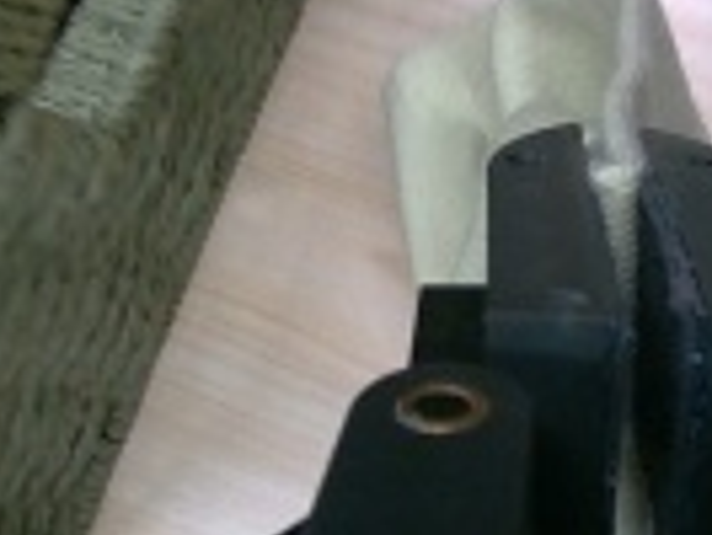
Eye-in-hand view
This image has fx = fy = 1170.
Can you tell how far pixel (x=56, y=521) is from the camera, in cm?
Approx. 25 cm
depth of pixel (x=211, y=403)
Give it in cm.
Approx. 26 cm
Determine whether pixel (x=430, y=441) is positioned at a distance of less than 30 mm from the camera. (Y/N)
N
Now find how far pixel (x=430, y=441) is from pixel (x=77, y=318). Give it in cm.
Approx. 15 cm
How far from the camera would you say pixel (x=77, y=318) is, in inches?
Approx. 8 in
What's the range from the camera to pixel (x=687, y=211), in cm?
Approx. 9 cm
